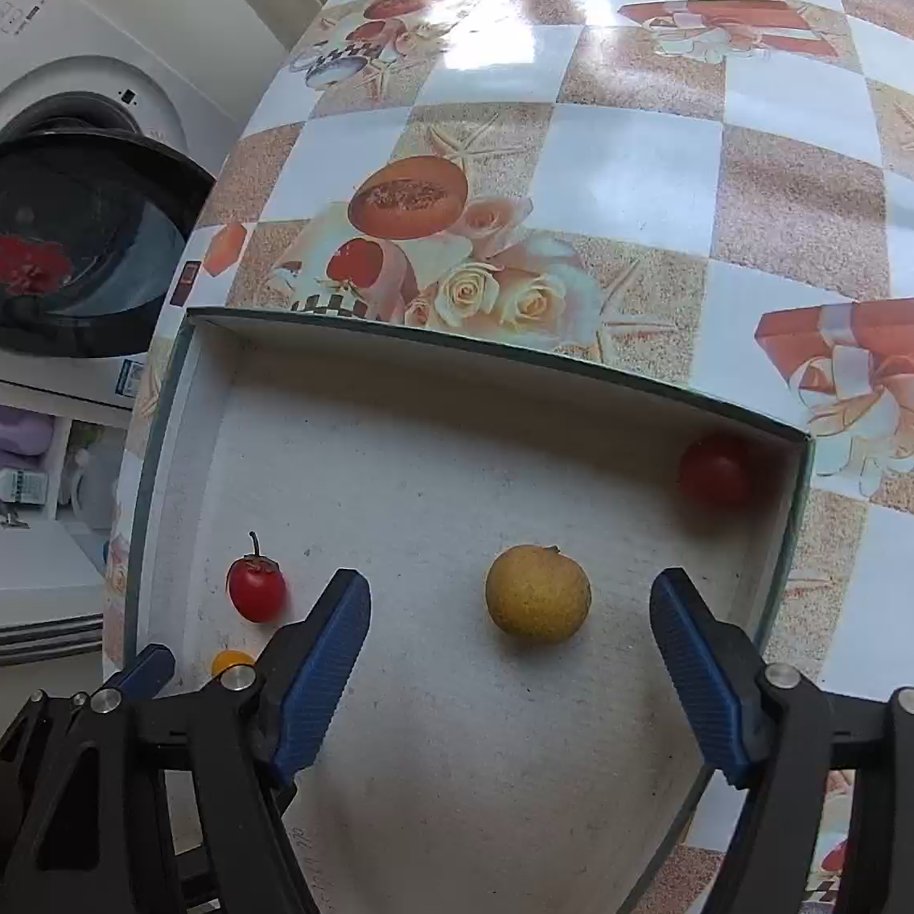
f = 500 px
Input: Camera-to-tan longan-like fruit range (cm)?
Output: Roughly 12.3 cm
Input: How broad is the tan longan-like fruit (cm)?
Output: Roughly 2.9 cm
